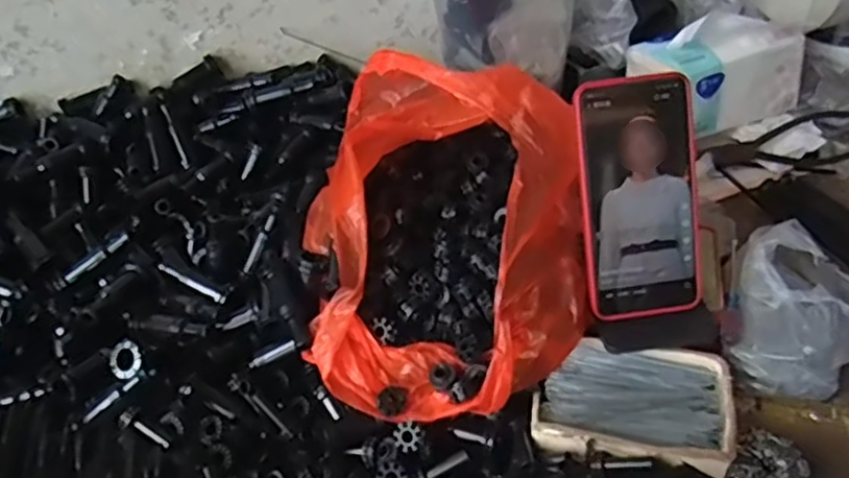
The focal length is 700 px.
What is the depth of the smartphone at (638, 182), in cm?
47.8
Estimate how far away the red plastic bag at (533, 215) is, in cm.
50.7
